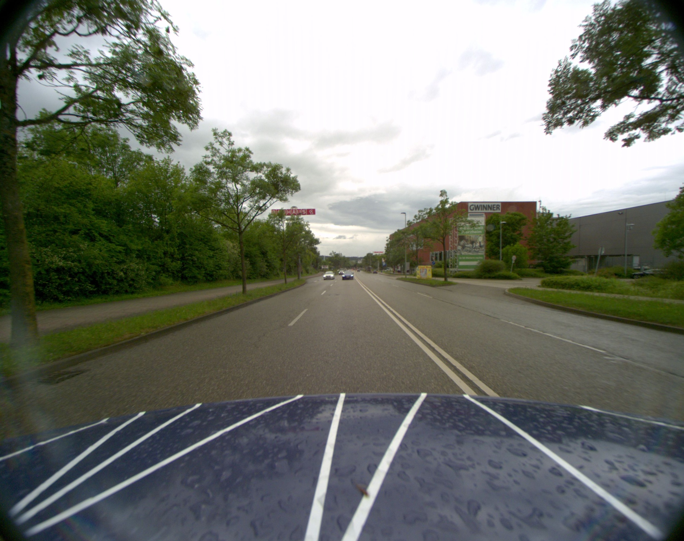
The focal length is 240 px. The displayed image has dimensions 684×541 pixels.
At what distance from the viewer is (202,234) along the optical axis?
72.6 ft

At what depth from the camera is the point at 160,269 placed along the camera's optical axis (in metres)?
17.2

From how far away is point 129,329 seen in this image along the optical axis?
6.50 meters

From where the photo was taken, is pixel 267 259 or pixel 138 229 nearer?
pixel 138 229

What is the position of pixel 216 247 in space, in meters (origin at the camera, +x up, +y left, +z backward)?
(2.45, 12.22, -23.18)

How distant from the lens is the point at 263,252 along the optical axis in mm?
37799

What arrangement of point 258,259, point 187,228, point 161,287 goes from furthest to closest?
point 258,259, point 187,228, point 161,287

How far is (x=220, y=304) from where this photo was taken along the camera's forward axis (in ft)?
36.2

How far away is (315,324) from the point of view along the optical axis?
300 inches

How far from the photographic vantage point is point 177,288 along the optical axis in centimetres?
1852

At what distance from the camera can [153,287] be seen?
16.9 m

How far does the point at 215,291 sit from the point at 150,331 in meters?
12.6

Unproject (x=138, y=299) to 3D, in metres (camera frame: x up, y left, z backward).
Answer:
(-1.47, 11.48, -13.45)

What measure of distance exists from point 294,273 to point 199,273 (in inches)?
1316

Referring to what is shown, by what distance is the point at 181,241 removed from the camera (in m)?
20.3

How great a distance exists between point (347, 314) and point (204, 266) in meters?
17.6

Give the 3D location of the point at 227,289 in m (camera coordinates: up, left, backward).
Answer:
(-1.38, 9.81, -20.40)

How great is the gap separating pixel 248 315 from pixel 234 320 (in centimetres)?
85

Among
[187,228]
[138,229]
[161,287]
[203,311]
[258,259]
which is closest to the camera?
[203,311]

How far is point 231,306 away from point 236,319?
7.34 feet

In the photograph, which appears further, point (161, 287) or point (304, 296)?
point (161, 287)

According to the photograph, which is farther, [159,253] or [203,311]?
[159,253]

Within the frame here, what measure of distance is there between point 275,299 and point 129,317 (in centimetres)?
703
